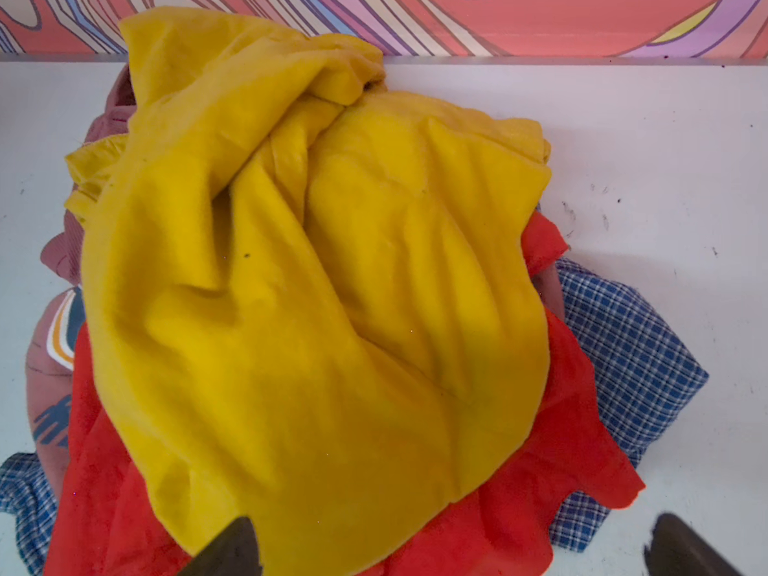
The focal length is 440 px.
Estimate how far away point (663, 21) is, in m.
0.39
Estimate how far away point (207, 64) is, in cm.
23.7
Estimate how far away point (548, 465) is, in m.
0.21
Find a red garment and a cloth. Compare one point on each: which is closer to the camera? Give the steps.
Red garment: at (482, 547), depth: about 18.9 cm
Cloth: at (301, 212), depth: about 16.0 cm
Compare the depths: 16.0 < 18.9
Answer: cloth
